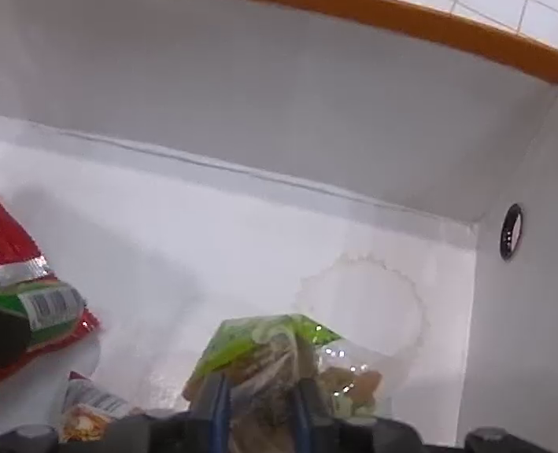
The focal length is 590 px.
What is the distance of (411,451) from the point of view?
0.278 ft

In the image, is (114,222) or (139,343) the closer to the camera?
(139,343)

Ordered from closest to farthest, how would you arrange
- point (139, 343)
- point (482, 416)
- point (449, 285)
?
point (482, 416) < point (139, 343) < point (449, 285)

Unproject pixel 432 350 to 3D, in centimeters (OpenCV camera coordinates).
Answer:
(6.5, 5.2, 23.9)

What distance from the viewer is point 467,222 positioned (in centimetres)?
26.5

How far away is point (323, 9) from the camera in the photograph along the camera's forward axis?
189 mm

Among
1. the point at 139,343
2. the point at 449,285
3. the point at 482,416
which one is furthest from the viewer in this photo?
the point at 449,285

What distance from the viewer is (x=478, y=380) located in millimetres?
218

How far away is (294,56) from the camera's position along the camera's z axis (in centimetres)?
21.0

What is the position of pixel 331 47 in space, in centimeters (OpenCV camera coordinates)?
(1.9, -6.3, 20.2)

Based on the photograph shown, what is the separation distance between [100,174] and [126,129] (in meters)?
0.025

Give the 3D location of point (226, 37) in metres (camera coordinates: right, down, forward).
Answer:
(-0.019, -0.069, 0.209)

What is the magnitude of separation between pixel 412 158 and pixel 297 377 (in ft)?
0.455

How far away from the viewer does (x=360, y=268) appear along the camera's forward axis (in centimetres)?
25.6

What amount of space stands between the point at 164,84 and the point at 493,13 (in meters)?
0.253

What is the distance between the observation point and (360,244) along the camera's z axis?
26.2 centimetres

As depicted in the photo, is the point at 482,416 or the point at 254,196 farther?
the point at 254,196

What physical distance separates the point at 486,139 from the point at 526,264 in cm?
5.1

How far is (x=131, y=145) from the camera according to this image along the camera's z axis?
277mm

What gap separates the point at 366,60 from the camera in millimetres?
203

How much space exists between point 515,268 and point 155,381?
0.146 metres

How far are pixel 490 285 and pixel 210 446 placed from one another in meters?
0.174
